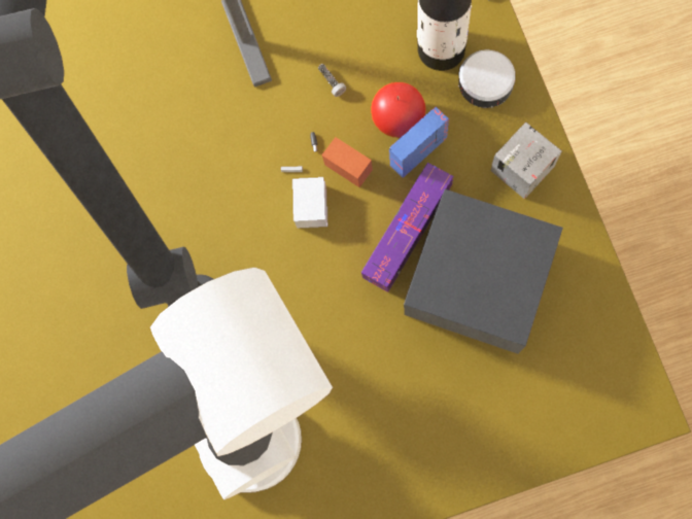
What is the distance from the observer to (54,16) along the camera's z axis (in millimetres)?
1385

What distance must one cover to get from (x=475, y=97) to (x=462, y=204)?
7.72 inches

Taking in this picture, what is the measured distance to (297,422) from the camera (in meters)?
1.18

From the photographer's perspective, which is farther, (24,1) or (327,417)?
(327,417)

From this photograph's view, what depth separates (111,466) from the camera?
2.209 ft

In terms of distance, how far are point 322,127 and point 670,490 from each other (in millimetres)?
1305

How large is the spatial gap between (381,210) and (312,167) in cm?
12.8

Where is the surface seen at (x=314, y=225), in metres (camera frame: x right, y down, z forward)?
(-0.047, -0.052, 1.256)

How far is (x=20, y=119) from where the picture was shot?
2.468ft

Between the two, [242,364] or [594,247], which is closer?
[242,364]

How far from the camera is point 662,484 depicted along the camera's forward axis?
1977 millimetres

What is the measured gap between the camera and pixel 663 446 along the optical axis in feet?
6.55

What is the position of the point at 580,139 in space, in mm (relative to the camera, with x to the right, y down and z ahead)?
(627, -321, 2200)

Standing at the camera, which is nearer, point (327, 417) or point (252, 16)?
point (327, 417)

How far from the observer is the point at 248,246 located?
4.156 feet

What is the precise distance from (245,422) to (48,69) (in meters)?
0.33

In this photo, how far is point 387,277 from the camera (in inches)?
47.20
